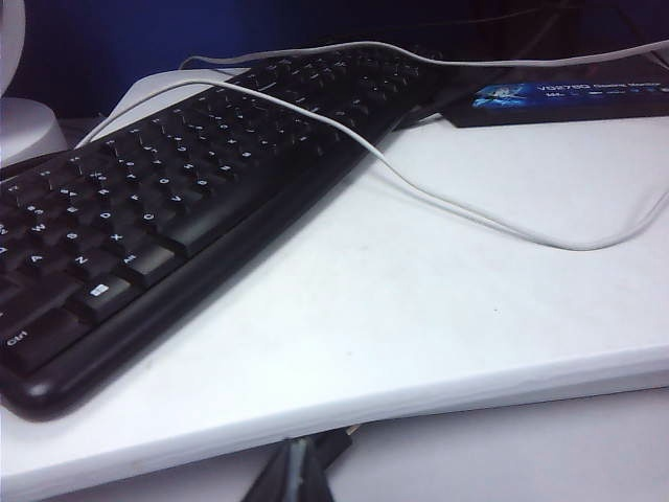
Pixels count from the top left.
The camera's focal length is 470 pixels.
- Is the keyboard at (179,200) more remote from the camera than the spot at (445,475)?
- Yes.
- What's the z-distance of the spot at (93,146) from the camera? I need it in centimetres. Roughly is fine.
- 28 centimetres.
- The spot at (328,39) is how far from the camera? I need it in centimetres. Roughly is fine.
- 47 centimetres.
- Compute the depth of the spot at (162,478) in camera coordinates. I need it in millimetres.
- 178 millimetres.
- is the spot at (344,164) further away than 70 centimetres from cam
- No.
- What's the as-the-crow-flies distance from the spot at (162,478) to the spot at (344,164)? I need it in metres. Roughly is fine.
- 0.20 metres.
